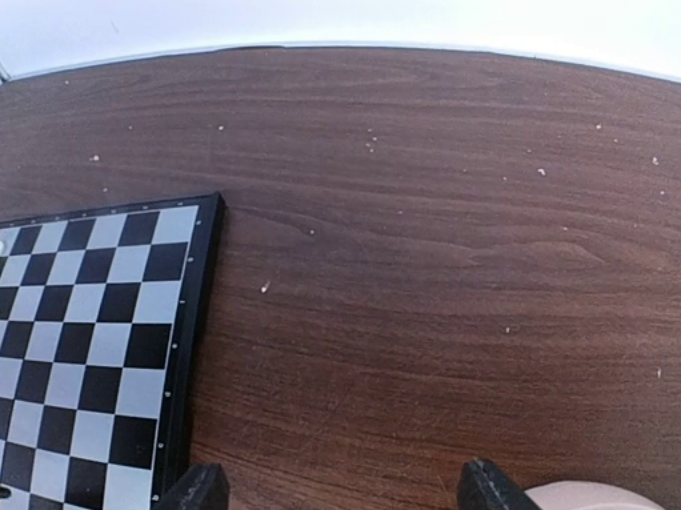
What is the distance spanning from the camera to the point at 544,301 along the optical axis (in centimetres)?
26.8

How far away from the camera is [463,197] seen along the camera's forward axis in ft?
1.05

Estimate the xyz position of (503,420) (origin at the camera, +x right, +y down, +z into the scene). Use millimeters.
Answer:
(92, 94, 234)

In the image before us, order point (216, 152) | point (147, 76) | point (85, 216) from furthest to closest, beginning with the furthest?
point (147, 76), point (216, 152), point (85, 216)

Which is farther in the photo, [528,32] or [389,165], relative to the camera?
[528,32]

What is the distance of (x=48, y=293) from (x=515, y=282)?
0.34 m

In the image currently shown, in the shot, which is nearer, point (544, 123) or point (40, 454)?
point (40, 454)

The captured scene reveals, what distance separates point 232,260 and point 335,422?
0.14m

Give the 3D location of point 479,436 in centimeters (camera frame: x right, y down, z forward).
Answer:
(7.8, 10.2, 23.2)

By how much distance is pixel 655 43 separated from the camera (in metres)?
0.36

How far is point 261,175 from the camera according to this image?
35.6 cm

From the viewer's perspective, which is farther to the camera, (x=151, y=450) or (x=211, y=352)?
(x=211, y=352)

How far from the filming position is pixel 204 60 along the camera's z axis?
1.540 ft

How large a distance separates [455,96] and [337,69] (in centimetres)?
12.0

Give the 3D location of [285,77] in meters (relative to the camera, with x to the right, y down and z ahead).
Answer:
(-0.054, -0.176, 0.424)

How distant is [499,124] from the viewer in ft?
1.17

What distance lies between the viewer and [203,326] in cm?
28.9

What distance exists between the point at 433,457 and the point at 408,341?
72mm

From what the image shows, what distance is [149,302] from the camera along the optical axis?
286 millimetres

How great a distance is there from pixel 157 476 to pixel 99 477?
4.2cm

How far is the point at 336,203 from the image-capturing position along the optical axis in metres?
0.33

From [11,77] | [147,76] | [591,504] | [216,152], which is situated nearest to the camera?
[591,504]
